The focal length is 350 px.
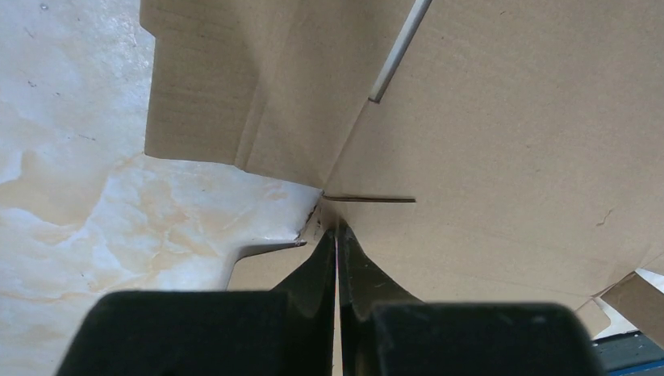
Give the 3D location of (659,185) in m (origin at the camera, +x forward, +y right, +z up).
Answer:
(0.158, 0.153, 0.001)

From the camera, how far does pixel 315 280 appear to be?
89 mm

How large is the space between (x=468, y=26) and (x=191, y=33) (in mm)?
80

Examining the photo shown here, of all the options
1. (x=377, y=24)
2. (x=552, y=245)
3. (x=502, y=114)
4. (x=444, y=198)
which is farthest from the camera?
(x=552, y=245)

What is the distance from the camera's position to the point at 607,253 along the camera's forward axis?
0.616ft

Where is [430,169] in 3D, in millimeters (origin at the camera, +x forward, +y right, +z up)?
(136, 39, 7)

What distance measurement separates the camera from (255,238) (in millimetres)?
150

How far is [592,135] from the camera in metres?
0.14

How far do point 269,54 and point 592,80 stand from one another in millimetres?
111

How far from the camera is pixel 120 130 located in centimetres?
11.3

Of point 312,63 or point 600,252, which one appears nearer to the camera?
point 312,63

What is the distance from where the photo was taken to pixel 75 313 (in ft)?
0.55

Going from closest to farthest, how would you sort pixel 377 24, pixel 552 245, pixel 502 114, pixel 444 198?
pixel 377 24, pixel 502 114, pixel 444 198, pixel 552 245

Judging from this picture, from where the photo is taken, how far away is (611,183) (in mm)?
153

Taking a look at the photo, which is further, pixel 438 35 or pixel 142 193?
pixel 142 193

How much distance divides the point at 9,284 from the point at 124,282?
4.5 cm

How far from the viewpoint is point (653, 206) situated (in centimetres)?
16.7

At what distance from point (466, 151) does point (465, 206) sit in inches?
1.16

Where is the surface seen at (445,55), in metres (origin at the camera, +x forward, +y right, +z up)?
(0.109, 0.036, 0.042)

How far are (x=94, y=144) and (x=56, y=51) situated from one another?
3.0 cm

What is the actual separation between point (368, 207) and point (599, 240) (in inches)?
5.20

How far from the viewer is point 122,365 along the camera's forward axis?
0.03 meters

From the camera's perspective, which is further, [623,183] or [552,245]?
[552,245]
